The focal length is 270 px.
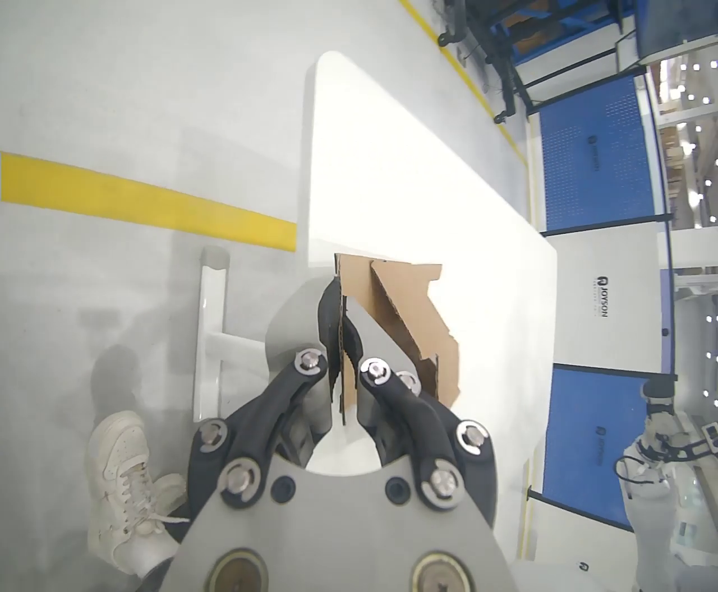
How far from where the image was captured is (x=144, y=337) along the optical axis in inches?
23.98

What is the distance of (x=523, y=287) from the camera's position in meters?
0.583

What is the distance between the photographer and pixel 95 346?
549 millimetres

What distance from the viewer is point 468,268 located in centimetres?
37.4

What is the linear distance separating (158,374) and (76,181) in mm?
456

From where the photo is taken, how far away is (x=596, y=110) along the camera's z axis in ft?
8.471

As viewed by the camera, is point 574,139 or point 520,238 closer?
point 520,238

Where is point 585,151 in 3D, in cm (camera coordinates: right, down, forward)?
(259.5, -160.3, 267.2)

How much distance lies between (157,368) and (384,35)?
172.4cm

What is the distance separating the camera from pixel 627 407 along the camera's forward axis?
2.344 m

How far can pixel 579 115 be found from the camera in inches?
106.50

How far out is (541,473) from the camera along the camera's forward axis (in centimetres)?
287.6

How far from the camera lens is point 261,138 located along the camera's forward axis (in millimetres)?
810

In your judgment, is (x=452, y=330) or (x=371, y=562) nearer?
(x=371, y=562)

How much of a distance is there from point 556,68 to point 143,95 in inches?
145.48

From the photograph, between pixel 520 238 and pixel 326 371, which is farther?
pixel 520 238

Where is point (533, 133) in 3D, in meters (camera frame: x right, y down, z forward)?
(2.314, -2.034, 3.092)

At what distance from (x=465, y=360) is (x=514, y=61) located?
344.0 cm

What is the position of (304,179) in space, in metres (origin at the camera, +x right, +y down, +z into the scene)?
(-0.028, -0.088, 0.191)

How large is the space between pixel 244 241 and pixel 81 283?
15.03 inches

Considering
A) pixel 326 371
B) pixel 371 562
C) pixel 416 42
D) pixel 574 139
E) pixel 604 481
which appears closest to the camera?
pixel 371 562

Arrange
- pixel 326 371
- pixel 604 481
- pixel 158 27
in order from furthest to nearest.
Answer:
pixel 604 481
pixel 158 27
pixel 326 371

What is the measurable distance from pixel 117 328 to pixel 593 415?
12.409ft
